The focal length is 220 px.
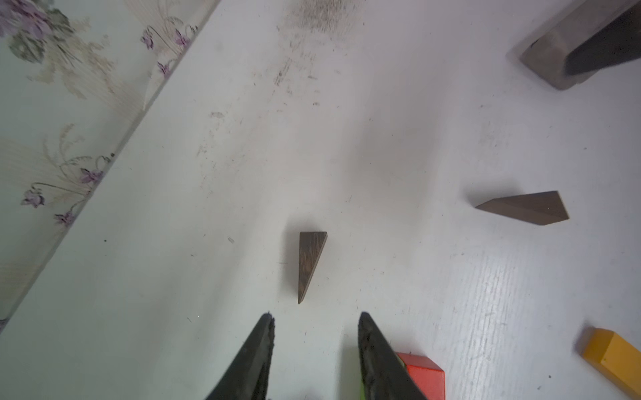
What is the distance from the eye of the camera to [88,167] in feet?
0.953

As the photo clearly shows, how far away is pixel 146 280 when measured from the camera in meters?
0.241

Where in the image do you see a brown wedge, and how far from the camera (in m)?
(310,263), 0.209 m

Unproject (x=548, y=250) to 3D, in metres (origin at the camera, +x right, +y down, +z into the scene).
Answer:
(0.226, 0.049, 0.219)

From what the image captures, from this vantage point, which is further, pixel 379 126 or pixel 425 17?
pixel 425 17

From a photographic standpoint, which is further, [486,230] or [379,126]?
[379,126]

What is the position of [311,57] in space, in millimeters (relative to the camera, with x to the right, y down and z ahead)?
(-7, -182, 313)

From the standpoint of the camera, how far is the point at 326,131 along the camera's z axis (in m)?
0.276

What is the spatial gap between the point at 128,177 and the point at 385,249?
0.319m

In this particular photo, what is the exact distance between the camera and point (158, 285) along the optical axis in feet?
0.782

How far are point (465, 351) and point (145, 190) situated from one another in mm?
375

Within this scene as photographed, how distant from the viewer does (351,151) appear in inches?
10.45

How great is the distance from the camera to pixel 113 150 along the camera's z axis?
305mm

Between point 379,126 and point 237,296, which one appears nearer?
point 237,296

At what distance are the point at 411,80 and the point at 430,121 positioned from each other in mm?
60

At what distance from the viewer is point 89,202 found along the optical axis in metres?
0.276

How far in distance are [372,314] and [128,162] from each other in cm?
33.8

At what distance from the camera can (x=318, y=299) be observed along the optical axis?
221mm
